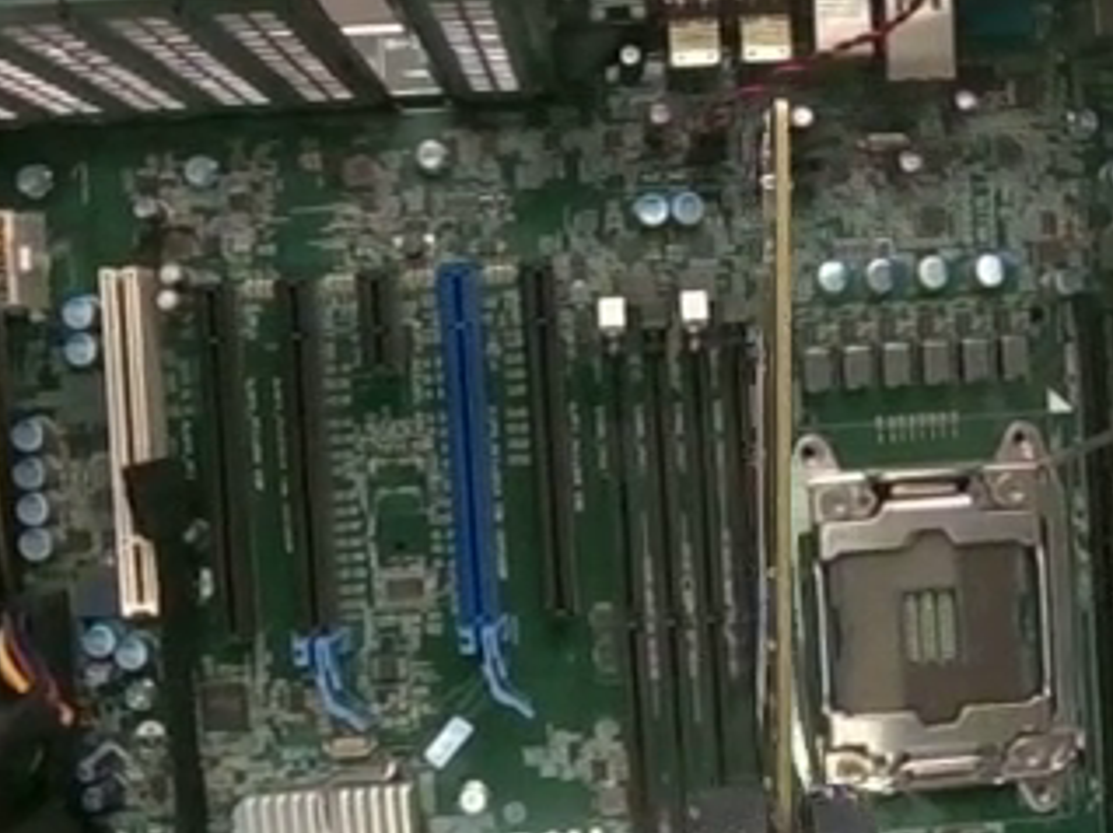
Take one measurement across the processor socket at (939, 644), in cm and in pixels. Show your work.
True span ≈ 8.3 cm
Edges: (928, 469), (949, 787)
Span in pixels = √((949 − 928)² + (787 − 469)²) = 319 px
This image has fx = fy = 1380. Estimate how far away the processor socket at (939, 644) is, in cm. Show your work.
Depth = focal length × true span / span in pixels = 1380 × 8.3 / 319 = 35.9 cm
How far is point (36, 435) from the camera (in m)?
0.34
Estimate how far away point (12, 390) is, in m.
0.35
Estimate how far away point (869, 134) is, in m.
0.36
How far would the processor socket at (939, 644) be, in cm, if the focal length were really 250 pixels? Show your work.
Depth = focal length × true span / span in pixels = 250 × 8.3 / 319 = 6.5 cm
